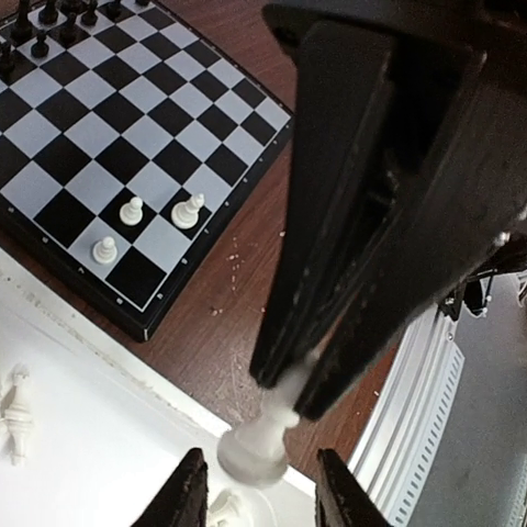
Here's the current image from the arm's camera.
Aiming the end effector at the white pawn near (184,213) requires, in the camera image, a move up.
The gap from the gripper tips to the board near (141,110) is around 27 cm.
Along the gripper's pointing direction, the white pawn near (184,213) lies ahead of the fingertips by 19 cm.
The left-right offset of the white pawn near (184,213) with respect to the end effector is 6 cm left.
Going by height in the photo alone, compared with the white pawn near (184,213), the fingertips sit lower.
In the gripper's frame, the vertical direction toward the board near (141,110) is up.
